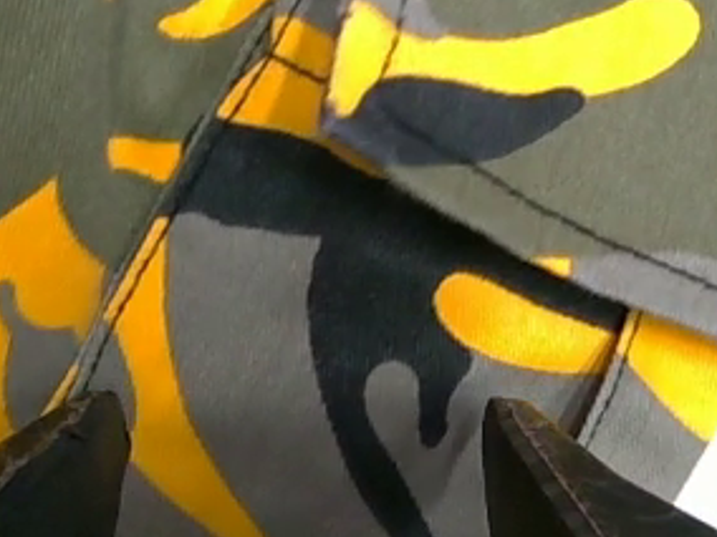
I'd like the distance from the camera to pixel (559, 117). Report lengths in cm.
roughly 15.6 cm

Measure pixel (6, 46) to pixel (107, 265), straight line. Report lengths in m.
roughly 0.032 m

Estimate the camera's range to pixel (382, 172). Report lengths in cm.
roughly 14.4 cm

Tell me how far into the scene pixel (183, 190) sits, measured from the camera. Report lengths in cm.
roughly 14.0 cm

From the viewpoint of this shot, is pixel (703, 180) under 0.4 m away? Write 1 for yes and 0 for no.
1

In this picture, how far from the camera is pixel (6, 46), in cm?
roughly 12.2 cm

